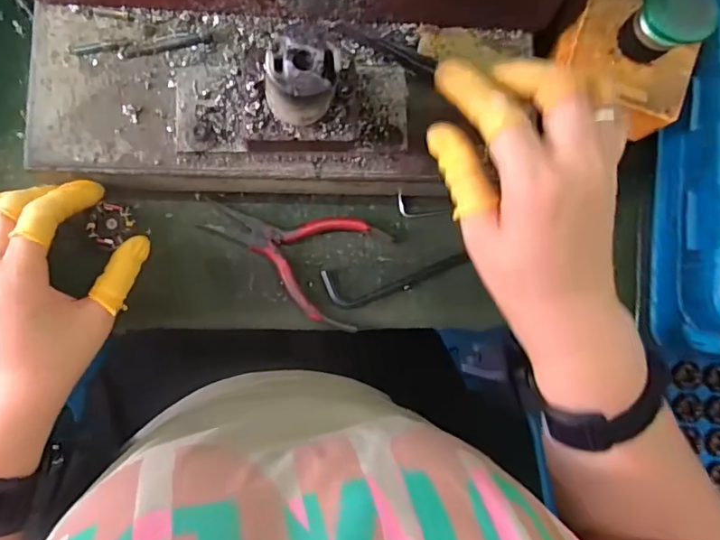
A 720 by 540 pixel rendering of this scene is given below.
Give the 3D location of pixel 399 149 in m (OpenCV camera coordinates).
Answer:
(0.020, -0.069, 0.302)

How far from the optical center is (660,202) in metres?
0.366

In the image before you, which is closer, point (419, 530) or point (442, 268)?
point (419, 530)

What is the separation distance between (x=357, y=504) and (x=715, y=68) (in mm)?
328

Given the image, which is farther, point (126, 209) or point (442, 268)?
point (442, 268)

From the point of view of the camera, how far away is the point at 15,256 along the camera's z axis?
10.11 inches

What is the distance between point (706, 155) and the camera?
1.113 feet

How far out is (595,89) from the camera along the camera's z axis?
0.257 meters

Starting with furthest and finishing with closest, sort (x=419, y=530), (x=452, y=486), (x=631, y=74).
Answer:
(x=631, y=74) → (x=452, y=486) → (x=419, y=530)

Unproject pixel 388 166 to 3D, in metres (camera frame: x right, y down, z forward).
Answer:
(0.014, -0.061, 0.311)

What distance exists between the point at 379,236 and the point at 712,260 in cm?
18.8

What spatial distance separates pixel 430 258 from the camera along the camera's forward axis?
1.167 feet

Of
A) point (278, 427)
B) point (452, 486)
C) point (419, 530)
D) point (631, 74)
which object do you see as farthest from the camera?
point (278, 427)

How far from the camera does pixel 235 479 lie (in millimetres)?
275

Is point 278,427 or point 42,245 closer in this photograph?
point 42,245

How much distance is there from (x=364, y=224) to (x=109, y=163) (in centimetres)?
16.0

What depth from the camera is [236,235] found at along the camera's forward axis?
1.092 feet

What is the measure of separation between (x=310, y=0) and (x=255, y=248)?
186 millimetres

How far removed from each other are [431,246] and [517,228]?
101 mm

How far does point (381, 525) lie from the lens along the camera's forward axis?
0.838 ft

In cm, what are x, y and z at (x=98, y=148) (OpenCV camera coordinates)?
(-14.9, -6.9, 28.2)

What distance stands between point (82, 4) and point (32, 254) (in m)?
0.149

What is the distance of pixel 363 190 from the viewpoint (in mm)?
333
